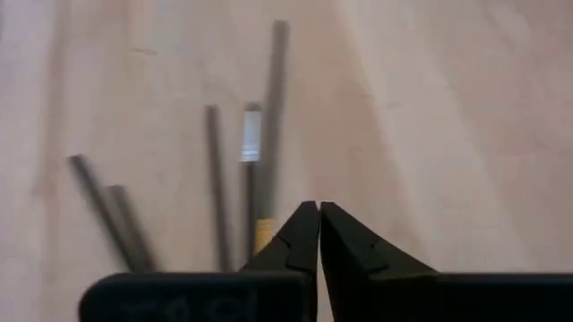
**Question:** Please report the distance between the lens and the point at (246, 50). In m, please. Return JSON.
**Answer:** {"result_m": 0.197}

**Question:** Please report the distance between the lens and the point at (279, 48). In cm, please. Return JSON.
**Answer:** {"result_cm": 19.5}

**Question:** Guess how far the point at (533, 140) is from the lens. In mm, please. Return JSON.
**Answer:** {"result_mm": 161}

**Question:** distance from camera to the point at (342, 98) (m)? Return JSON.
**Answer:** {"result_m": 0.180}

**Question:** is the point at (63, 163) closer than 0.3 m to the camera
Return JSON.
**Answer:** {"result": true}

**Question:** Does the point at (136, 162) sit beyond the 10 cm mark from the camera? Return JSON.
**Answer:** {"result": true}

